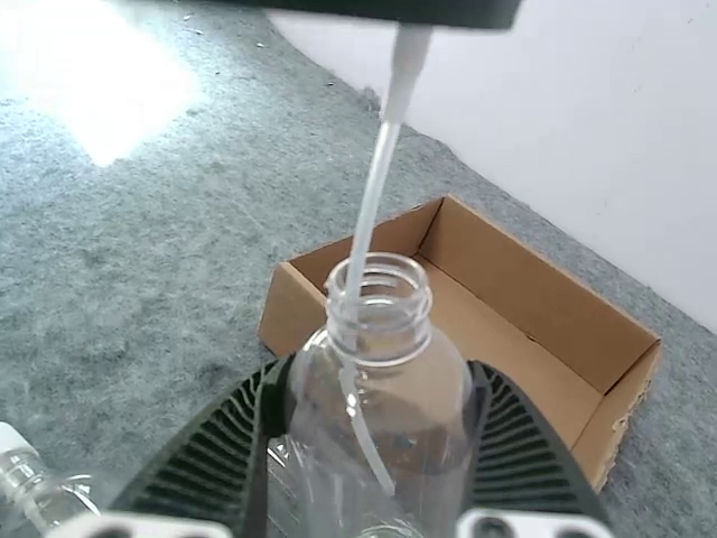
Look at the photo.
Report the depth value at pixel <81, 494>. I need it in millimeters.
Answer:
That's 178 mm.
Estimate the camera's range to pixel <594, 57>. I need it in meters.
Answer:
About 0.370 m.
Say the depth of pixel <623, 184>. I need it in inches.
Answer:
I'd estimate 15.1 in.
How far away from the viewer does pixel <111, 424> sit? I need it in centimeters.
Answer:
Estimated at 20.0 cm.
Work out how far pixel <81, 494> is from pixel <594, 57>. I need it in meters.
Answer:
Best guess: 0.403 m.
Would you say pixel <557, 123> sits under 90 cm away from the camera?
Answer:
Yes.
